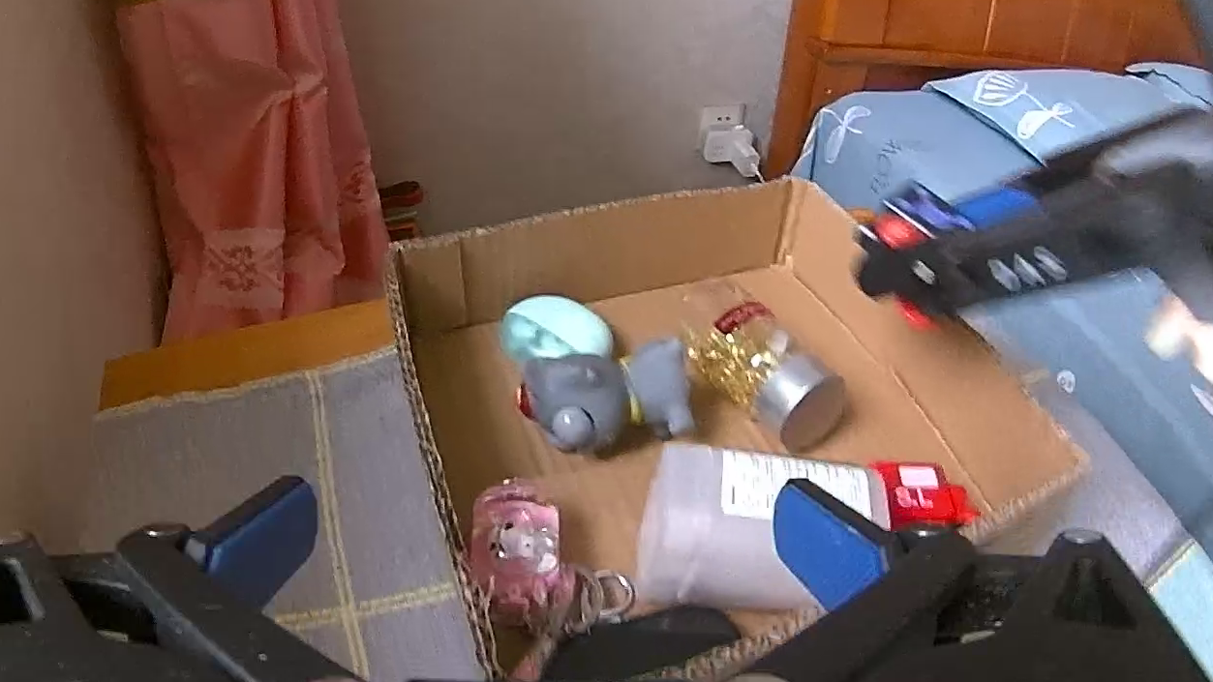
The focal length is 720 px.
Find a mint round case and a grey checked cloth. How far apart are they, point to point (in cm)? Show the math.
Mint round case: pixel (554, 327), depth ≈ 35.3 cm
Grey checked cloth: pixel (245, 438), depth ≈ 33.5 cm
Difference in the image plane ≈ 16.4 cm
Depth difference = 35.3 - 33.5 = 1.8 cm
Total distance = sqrt(difference in the image plane^2 + depth difference^2) = sqrt(16.4^2 + 1.8^2) = 16.5 cm
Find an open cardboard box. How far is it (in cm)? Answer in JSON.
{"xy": [651, 236], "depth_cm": 39.6}
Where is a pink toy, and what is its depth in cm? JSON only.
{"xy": [516, 545], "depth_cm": 24.7}
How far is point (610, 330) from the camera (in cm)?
39.1
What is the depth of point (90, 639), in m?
0.061
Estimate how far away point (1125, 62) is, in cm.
109.8
